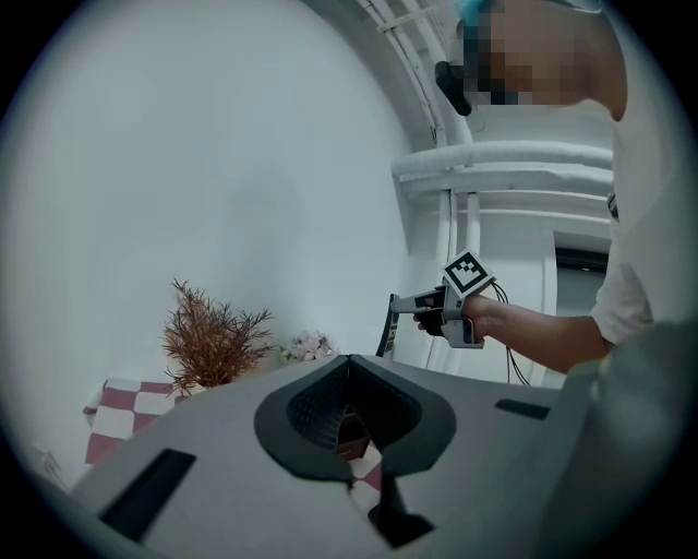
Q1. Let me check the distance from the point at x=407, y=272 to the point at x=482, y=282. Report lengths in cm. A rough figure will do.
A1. approx 119 cm

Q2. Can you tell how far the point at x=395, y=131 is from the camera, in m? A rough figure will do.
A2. Roughly 1.04 m.

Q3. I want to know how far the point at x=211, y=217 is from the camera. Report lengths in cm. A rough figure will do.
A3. About 32 cm.

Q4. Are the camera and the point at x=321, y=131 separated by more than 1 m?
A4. No

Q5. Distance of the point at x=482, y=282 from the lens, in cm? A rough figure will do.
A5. The camera is 21 cm from the point at x=482, y=282.

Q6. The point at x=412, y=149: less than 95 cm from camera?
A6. No

